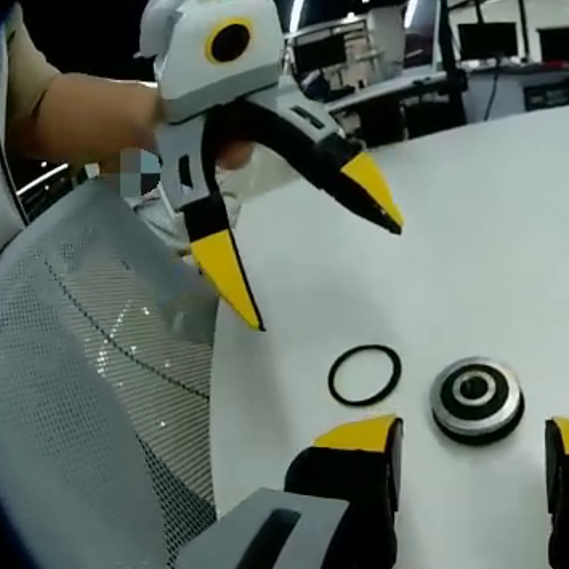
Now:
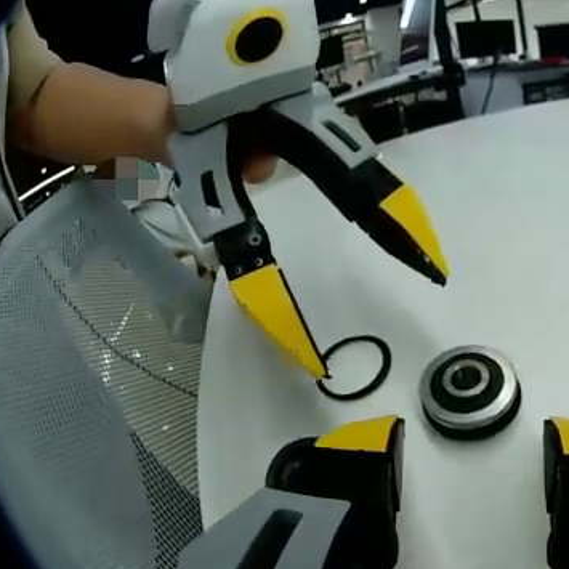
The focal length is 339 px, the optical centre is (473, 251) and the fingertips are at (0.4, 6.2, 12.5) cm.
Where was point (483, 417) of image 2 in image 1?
[489, 425]
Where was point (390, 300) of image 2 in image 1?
[395, 305]
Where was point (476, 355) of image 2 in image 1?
[483, 366]
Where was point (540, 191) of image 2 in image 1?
[541, 202]
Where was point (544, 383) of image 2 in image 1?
[545, 392]
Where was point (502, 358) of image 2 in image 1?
[507, 369]
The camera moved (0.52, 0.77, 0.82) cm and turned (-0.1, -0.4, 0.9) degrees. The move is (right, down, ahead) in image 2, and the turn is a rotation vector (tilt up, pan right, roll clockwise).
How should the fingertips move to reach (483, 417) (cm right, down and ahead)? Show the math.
Same point in image 1: (489, 425)
Lens distortion: too large to triangulate
Depth ≈ 12.0 cm
Right of the camera ≈ 0.4 cm
Down from the camera ≈ 6.4 cm
Offset = (right, down, depth) − fingertips = (0.4, 6.4, 12.0) − (0.4, 6.2, 12.5) = (0.0, 0.2, -0.5) cm
If I closed now, would that point be between the fingertips? yes
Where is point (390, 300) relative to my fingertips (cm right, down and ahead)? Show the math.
Same point in image 1: (395, 305)
Lens distortion: too large to triangulate
Depth ≈ 21.2 cm
Right of the camera ≈ -5.4 cm
Down from the camera ≈ 3.2 cm
Offset = (right, down, depth) − fingertips = (-5.4, 3.2, 21.2) − (0.4, 6.2, 12.5) = (-5.8, -3.0, 8.7) cm
If I closed now, would that point be between the fingertips? no
